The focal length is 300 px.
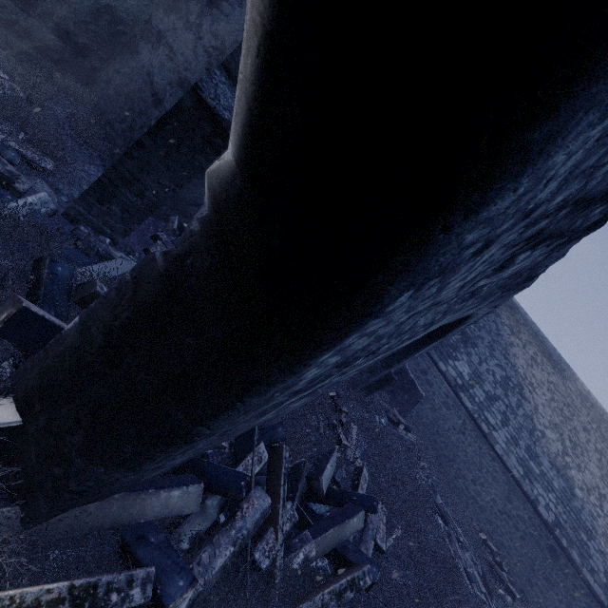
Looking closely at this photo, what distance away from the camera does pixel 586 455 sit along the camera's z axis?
1491 cm

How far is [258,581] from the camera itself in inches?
96.5

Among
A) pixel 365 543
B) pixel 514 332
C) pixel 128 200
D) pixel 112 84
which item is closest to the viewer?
pixel 128 200

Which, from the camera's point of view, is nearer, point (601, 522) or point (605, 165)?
point (605, 165)

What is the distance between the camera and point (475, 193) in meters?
0.57

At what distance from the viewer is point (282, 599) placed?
2.70 metres

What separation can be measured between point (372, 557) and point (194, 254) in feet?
17.1

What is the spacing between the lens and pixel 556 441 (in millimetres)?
14586

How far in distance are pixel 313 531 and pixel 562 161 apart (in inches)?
158

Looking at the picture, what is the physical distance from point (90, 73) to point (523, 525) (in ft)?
64.9

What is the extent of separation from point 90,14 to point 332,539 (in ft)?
25.9

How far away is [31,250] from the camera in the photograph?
2506 millimetres

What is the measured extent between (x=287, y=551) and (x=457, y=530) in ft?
34.0

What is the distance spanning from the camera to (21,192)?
2.98 metres

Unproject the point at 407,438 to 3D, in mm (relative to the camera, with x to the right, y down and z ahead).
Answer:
(3764, 4909, 11102)

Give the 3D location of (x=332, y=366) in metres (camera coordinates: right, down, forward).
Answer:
(0.16, 0.36, 1.76)

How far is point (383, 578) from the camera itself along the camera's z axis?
14.8 feet

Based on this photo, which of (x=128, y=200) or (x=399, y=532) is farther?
(x=399, y=532)

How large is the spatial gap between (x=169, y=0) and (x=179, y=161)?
363 centimetres

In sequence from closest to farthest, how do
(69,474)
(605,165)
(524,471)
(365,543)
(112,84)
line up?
(605,165) → (69,474) → (365,543) → (112,84) → (524,471)

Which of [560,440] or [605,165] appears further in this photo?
[560,440]

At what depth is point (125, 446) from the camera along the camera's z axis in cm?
143

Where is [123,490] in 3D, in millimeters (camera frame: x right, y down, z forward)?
(-1116, 1157, 1884)
